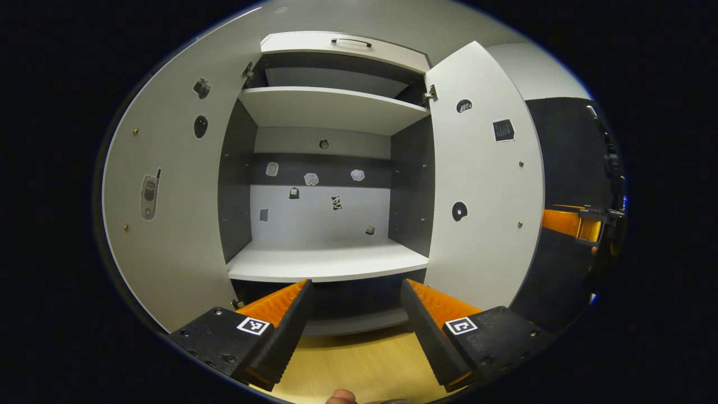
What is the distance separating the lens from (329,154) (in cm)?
57.5

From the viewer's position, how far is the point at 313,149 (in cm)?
55.7

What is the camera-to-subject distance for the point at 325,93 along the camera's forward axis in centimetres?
33.2

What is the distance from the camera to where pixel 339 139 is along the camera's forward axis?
1.898 feet

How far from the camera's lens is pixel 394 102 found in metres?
0.372

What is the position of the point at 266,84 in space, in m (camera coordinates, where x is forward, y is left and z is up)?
(0.417, 0.315, 0.470)

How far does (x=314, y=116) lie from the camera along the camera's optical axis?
463 mm

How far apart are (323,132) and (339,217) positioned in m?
0.337

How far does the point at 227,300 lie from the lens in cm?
22.8

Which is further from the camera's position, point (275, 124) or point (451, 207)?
point (275, 124)

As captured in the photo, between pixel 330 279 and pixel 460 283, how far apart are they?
25.3cm

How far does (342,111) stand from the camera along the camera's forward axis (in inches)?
17.09

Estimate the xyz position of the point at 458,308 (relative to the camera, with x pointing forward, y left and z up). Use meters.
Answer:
(0.085, -0.064, -0.076)

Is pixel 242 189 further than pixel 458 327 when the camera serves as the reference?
Yes

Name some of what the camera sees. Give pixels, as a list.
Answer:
- wooden desk (359, 365)

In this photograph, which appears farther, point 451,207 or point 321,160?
point 321,160

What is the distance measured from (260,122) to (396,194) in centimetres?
53.5

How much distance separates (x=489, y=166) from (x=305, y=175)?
0.510 metres
